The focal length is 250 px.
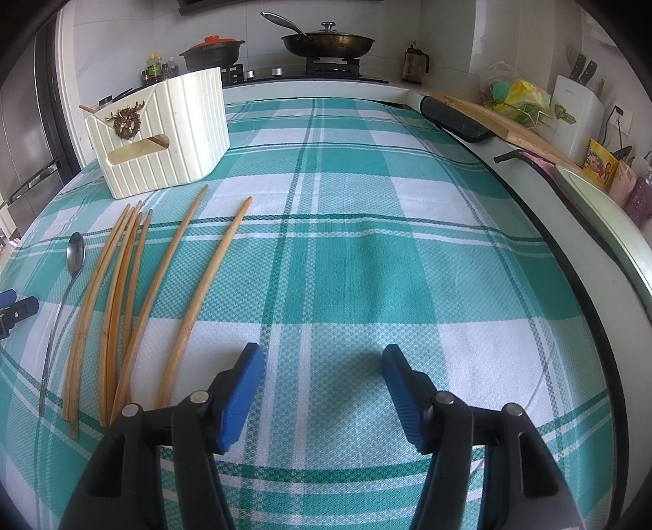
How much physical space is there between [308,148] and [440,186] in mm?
165

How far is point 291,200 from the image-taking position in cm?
20.5

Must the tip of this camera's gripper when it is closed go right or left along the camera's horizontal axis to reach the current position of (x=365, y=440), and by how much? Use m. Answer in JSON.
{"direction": "right", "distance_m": 0.018}

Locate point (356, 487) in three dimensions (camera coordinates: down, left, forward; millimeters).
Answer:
(88, -15, 79)

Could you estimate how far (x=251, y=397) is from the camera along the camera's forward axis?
0.09 meters

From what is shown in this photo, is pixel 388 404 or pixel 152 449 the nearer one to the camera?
pixel 152 449

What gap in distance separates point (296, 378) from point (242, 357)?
0.03 metres

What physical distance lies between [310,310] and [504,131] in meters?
0.33

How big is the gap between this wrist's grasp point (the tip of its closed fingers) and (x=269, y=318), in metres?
0.03

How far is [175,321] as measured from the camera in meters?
0.13

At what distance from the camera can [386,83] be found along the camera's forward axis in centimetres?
52.8

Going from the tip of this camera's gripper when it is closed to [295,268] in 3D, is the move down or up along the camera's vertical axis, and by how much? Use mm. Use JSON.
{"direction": "up", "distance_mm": 45}

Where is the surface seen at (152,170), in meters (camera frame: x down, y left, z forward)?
(-0.123, 0.188, 0.211)

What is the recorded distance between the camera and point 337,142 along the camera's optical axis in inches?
11.83

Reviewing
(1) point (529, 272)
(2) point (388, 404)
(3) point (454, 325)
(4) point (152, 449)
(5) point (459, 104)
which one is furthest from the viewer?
(5) point (459, 104)

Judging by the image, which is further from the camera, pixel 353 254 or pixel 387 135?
pixel 387 135

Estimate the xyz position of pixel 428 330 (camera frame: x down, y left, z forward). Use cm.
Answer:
(2.7, -6.0, 12.9)

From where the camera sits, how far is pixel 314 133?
0.33 meters

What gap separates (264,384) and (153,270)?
121 millimetres

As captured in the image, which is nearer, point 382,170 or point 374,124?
point 382,170

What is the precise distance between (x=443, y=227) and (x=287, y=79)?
657mm

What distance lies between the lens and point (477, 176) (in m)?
0.27

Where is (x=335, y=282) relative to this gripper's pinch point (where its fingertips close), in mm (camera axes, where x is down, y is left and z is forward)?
(-36, -8, 21)

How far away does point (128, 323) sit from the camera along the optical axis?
0.407ft

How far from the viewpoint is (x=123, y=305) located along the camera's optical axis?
0.441 feet

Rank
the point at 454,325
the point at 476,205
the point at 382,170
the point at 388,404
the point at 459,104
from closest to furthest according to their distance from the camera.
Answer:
the point at 388,404 → the point at 454,325 → the point at 476,205 → the point at 382,170 → the point at 459,104

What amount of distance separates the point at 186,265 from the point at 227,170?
0.15 m
